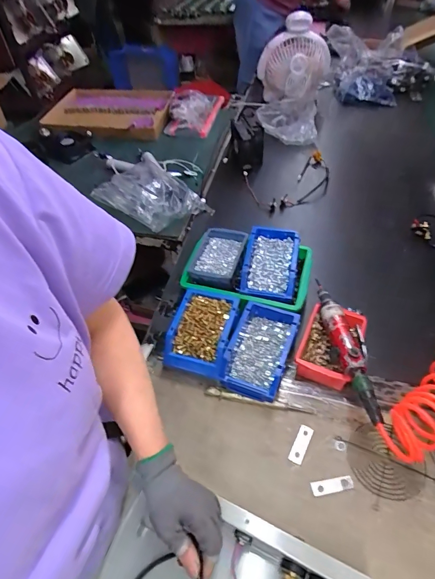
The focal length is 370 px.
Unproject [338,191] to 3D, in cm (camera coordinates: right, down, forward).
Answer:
(33.8, -27.4, 102.9)

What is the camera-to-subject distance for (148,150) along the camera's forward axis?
1163mm

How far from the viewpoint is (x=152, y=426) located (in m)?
0.453

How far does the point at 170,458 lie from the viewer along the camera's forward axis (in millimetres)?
467

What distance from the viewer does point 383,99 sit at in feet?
4.539

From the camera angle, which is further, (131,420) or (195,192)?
(195,192)

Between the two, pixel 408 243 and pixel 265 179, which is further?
pixel 265 179

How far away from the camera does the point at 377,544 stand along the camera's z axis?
50.7 cm

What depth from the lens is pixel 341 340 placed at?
0.618 m

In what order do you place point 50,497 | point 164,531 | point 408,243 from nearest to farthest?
point 50,497, point 164,531, point 408,243

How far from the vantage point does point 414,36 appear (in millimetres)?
1523

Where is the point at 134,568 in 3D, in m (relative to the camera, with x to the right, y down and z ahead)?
(-0.110, 0.370, 0.491)

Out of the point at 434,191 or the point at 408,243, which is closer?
the point at 408,243

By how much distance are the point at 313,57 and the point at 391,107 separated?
0.342 metres

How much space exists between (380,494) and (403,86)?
147.5 centimetres

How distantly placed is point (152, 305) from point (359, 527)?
0.878m

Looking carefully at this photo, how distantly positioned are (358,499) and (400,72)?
1.477m

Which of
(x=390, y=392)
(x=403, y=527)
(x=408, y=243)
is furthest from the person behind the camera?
(x=408, y=243)

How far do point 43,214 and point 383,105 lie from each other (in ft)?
4.783

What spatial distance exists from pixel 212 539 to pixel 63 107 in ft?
4.885

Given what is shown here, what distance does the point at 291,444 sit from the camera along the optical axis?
23.54 inches

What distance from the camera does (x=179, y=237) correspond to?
91.5 centimetres

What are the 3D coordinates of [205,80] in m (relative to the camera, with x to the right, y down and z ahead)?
(-0.085, -1.445, 2.561)
